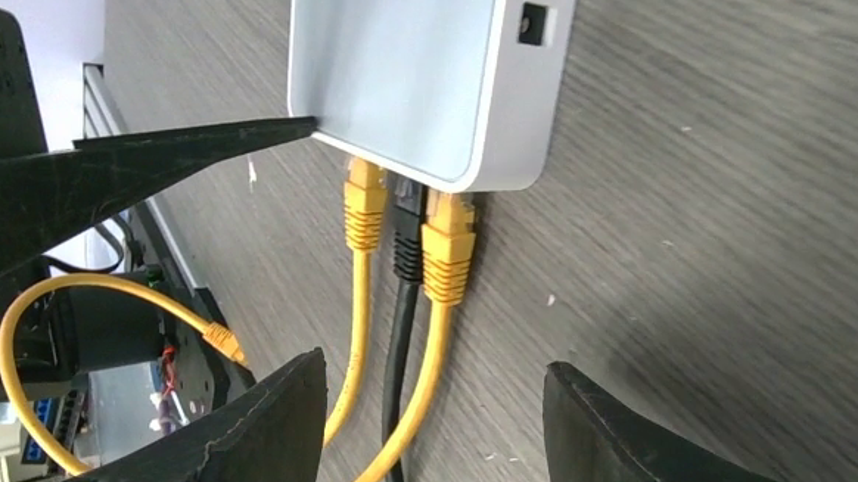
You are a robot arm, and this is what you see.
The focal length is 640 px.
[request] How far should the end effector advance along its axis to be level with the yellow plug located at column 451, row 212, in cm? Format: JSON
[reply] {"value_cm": 4.3}
